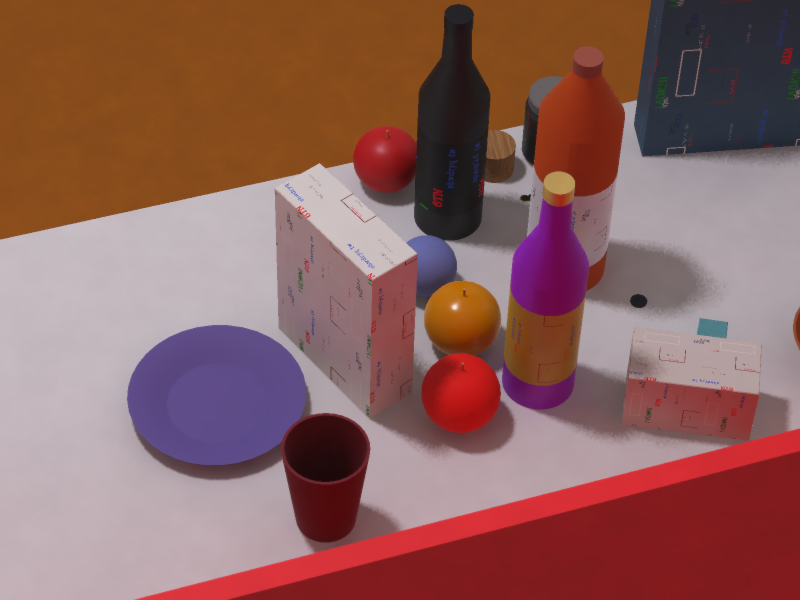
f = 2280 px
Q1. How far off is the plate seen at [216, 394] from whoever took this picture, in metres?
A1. 2.4 m

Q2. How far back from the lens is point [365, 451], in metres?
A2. 2.2 m

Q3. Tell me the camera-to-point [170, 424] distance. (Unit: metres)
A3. 2.3 m

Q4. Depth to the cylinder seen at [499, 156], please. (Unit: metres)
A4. 2.6 m

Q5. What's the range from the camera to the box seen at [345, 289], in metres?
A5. 2.3 m

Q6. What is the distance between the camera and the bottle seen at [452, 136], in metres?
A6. 2.4 m

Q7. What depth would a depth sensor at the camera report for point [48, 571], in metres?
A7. 2.2 m

